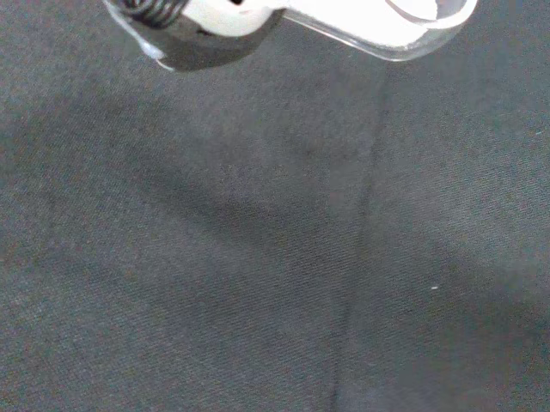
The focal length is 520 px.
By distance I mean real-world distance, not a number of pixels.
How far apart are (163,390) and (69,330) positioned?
28 millimetres

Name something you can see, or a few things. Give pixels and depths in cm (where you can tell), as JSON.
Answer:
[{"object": "table", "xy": [258, 257], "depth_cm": 15.2}, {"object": "small clear scoop-shaped weighing funnel", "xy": [387, 39]}]

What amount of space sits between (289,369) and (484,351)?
60 mm

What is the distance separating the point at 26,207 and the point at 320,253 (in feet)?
0.273

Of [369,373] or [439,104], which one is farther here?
[439,104]

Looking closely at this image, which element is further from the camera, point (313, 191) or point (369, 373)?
point (313, 191)

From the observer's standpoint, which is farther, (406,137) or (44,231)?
(406,137)

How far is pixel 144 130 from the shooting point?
6.44 inches

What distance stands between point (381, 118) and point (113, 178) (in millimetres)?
96

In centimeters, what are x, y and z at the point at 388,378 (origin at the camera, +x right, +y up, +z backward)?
(3.0, -4.7, -14.5)

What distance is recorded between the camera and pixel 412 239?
16.8cm

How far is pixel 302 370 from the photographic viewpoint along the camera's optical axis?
0.140 m

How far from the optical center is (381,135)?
18.6cm

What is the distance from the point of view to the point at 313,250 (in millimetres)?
158

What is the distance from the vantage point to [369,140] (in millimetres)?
183

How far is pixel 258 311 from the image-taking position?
0.145 m

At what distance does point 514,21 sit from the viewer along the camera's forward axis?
0.773 feet

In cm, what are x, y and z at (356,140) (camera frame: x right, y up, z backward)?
(2.7, 2.3, -18.2)
